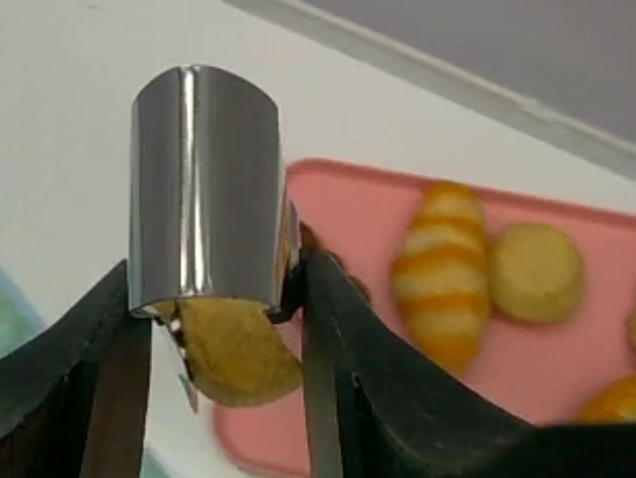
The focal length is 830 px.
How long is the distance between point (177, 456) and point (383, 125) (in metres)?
0.276

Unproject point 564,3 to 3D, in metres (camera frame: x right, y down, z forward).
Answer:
(0.164, -0.158, 0.548)

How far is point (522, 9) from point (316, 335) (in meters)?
0.510

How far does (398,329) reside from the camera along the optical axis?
531mm

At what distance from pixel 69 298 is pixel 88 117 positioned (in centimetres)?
14.7

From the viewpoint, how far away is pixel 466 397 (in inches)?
3.35

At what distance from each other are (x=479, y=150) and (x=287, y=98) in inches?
5.79

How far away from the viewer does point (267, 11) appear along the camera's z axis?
26.01 inches

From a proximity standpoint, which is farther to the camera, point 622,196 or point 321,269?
point 622,196

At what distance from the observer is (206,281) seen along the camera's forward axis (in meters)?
0.116

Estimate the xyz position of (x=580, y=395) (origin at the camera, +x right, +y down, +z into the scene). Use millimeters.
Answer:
(160, 95, 524)

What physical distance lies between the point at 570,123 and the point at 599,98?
0.100 ft

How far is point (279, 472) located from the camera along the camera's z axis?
1.626ft

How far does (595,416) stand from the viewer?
0.488 metres

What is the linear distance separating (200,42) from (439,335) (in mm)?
307

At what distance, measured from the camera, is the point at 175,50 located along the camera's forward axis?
639 mm

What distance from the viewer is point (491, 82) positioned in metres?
0.640

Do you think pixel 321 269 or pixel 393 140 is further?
pixel 393 140

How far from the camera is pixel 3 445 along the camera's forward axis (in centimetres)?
6.9

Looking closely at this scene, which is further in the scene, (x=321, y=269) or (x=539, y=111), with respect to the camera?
(x=539, y=111)

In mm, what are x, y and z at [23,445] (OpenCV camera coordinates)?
(-25, 18, 71)
